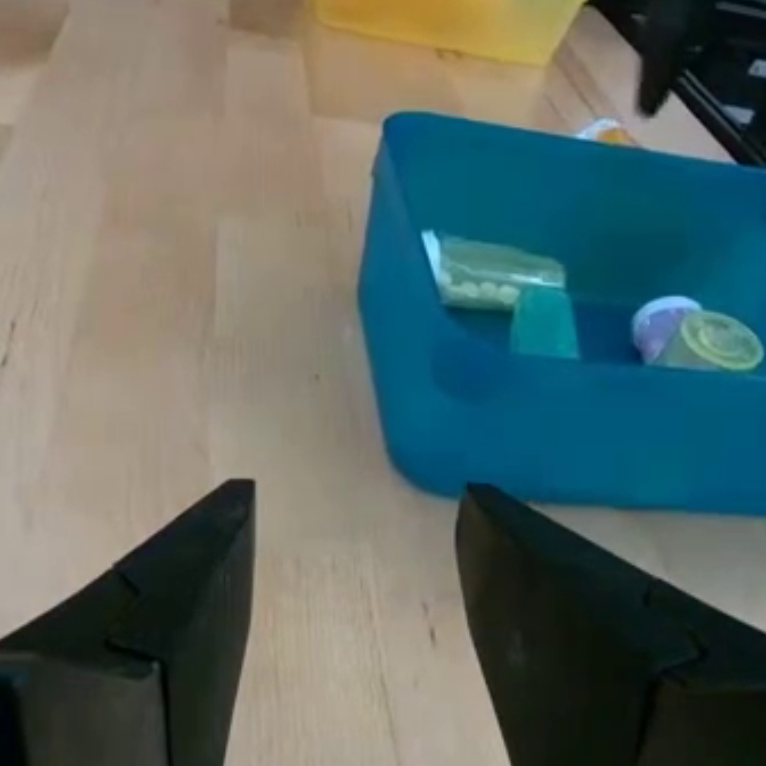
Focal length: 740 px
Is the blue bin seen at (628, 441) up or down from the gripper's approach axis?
down
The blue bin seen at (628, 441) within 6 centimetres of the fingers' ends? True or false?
false
